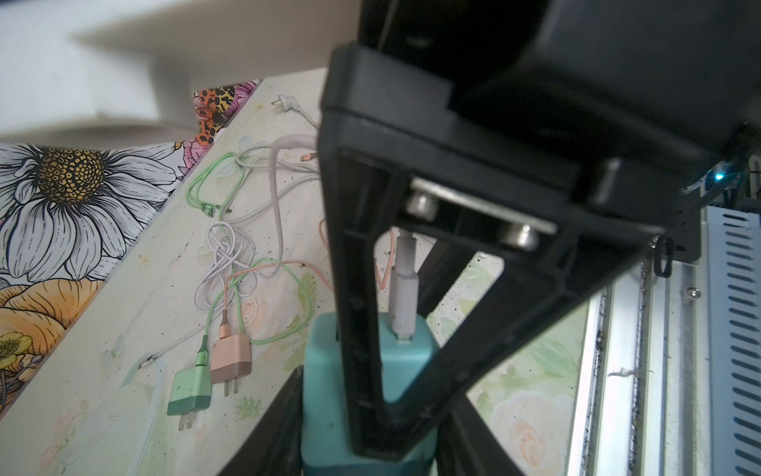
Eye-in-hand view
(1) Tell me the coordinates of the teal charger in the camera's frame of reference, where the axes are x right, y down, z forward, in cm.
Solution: [-1.2, 6.0, 7.5]
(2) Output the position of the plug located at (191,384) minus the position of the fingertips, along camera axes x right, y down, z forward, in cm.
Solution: [-21.8, 12.6, 23.3]
